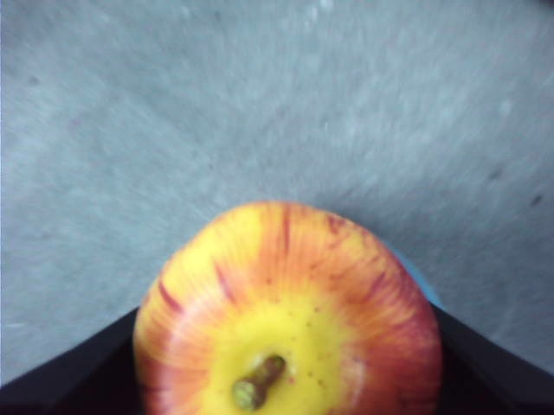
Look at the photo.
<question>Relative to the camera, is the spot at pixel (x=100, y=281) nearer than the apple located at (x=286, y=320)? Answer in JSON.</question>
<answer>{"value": false}</answer>
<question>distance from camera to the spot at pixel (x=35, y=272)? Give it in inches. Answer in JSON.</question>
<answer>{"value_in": 8.4}</answer>
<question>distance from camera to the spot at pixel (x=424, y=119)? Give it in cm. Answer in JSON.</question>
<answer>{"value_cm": 21.9}</answer>
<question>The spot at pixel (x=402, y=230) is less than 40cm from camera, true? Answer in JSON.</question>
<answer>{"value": true}</answer>
